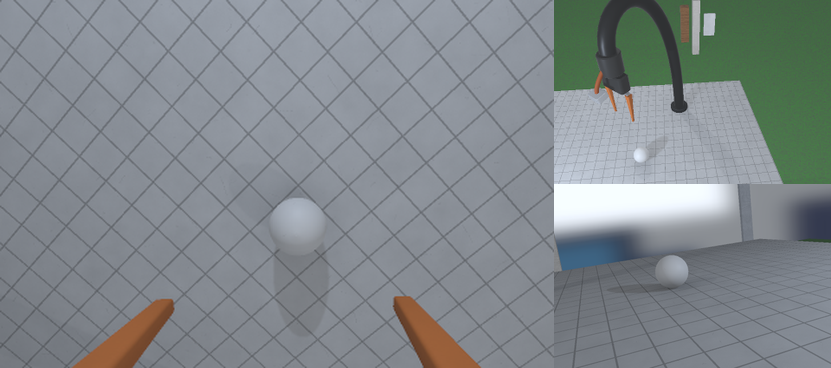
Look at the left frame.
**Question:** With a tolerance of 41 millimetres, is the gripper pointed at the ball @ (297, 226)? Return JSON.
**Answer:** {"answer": true}

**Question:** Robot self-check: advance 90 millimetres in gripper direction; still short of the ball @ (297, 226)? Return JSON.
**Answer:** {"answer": true}

